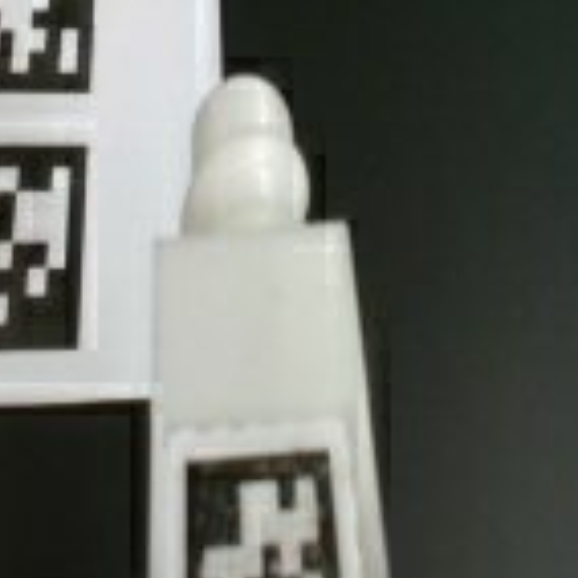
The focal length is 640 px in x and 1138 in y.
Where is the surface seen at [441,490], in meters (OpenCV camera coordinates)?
(0.046, 0.035, 0.200)

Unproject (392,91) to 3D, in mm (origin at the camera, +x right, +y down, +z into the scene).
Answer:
(39, -42, 247)

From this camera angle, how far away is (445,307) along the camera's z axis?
22.0 cm

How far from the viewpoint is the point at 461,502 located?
0.655 ft

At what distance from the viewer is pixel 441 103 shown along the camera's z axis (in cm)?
24.8

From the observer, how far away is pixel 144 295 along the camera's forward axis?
0.210m

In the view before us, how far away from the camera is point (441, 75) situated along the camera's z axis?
0.827 feet

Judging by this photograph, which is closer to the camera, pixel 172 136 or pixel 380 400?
pixel 380 400

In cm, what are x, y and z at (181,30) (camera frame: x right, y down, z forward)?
(-4.2, -5.6, 24.7)

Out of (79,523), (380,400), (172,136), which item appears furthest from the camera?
(172,136)

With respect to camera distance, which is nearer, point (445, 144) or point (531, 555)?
point (531, 555)

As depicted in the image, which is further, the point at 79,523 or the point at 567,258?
the point at 567,258

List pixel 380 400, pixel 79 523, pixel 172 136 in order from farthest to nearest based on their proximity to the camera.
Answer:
pixel 172 136 > pixel 380 400 > pixel 79 523

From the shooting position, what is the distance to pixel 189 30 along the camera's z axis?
24.7cm

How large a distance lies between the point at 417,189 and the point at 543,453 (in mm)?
65

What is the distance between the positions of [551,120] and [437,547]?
0.110 metres

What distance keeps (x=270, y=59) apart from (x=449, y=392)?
0.097m

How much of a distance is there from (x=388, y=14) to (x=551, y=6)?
6.6 cm

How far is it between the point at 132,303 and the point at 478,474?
0.114 metres

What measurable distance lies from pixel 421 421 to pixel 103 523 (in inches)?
3.92

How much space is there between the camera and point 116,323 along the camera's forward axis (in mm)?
206

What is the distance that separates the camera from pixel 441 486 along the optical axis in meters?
0.200

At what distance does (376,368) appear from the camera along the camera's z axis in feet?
0.692
